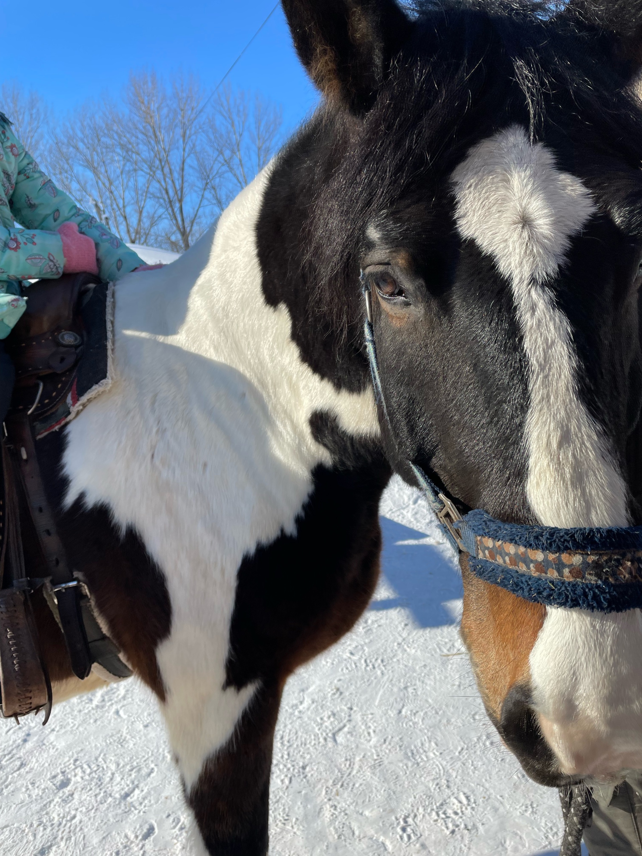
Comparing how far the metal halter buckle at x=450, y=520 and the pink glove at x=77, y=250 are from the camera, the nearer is the metal halter buckle.
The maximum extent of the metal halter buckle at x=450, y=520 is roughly 0.076 metres.
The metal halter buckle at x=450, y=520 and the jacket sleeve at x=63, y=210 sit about 0.954 metres from each other.
